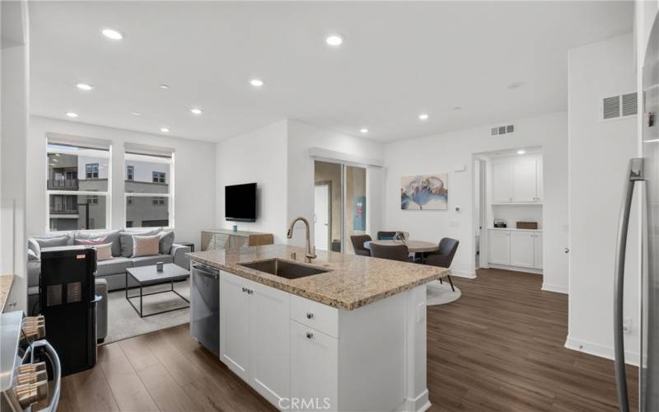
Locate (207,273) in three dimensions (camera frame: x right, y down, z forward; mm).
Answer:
(-1042, 583, 2682)

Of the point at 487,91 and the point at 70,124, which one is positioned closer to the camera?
the point at 487,91

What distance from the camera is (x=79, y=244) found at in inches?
200

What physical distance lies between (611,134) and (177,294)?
5228mm

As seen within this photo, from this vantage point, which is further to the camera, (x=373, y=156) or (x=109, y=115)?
(x=373, y=156)

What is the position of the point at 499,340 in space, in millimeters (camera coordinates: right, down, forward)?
(1672, 1324, 3072)

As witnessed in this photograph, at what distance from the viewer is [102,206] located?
5738 millimetres

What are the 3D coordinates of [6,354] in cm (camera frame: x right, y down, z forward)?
(-80, 37, 77)

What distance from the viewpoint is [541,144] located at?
4.99 metres

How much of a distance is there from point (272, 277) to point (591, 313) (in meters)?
2.87

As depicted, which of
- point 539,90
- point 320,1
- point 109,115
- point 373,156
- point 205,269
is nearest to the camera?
point 320,1

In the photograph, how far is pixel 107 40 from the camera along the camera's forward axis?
2.77 m

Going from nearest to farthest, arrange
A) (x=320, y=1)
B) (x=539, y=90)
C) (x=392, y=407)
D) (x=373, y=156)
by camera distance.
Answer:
(x=392, y=407), (x=320, y=1), (x=539, y=90), (x=373, y=156)

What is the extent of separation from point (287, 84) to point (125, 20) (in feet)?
5.55

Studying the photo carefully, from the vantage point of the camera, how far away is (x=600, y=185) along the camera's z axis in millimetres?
2717

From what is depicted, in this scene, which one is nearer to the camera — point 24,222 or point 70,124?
point 24,222

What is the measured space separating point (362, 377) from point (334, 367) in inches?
8.5

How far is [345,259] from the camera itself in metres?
2.65

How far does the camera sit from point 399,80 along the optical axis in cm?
364

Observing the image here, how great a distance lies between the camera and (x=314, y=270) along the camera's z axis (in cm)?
241

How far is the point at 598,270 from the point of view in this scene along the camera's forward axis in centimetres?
275

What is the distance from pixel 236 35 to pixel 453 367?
333cm

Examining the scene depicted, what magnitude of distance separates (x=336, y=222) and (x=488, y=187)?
145 inches
